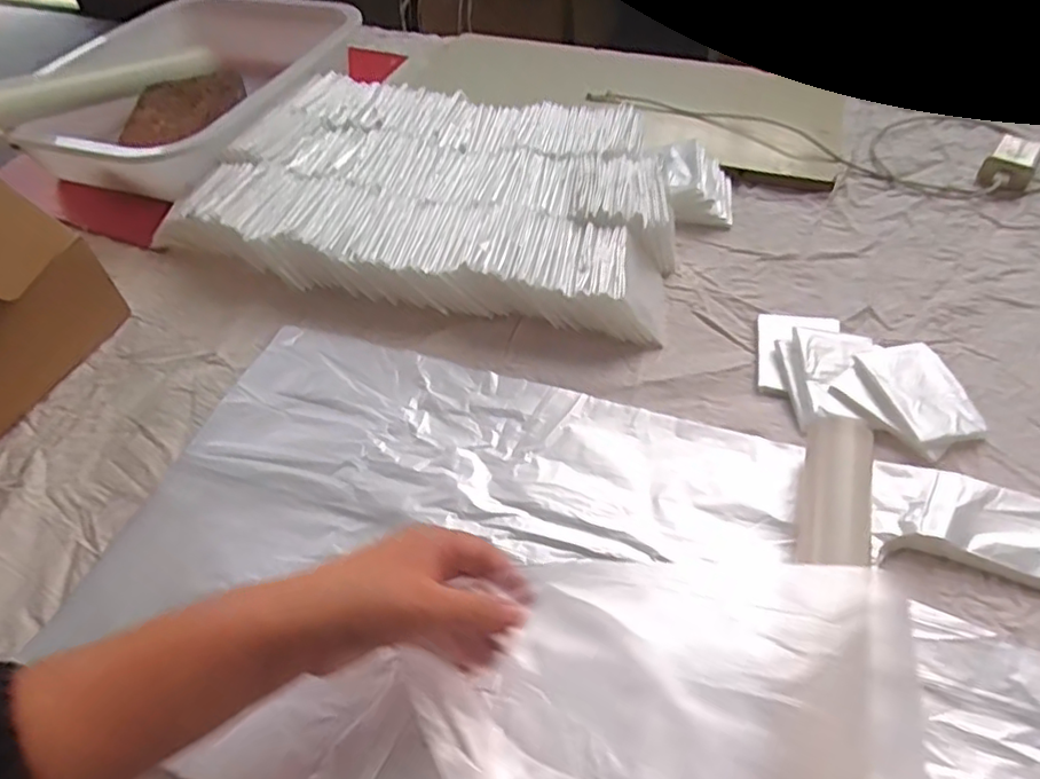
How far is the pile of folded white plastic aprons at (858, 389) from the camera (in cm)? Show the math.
Opposite edges: (757, 364), (986, 421)
True size ≈ 17.4 cm
Size in pixels = sqrt((986 - 757)^2 + (421 - 364)^2) = 236 px
Focal length ≈ 680 px
Depth = focal length * true size / size in pixels = 680 * 17.4 / 236 = 50.1 cm
